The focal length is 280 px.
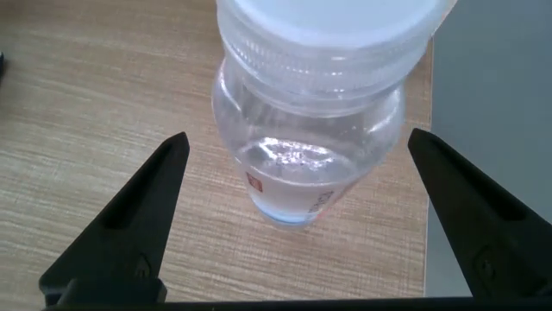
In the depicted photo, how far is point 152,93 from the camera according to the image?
26.8 centimetres

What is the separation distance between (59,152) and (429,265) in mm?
325

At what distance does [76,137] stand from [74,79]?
6.5 cm

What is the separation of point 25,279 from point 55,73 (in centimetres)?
18.6

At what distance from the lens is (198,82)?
0.27 meters

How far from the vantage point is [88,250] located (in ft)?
0.23

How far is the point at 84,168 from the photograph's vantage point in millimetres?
242

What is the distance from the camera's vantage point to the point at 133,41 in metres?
0.29

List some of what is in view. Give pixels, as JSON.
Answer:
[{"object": "bottle", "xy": [315, 130]}]

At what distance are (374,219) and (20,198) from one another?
0.29m

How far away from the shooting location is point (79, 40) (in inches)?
11.36

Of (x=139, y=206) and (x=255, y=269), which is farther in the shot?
(x=255, y=269)

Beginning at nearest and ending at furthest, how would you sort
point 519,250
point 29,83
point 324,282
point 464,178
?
point 519,250, point 464,178, point 324,282, point 29,83

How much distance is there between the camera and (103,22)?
0.30m

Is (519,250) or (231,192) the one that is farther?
(231,192)

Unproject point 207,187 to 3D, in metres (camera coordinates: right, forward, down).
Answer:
(-0.057, 0.236, 0.028)

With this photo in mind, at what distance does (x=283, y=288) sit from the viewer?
21.0 centimetres

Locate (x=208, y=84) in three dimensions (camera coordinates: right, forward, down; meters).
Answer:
(-0.064, 0.272, -0.067)
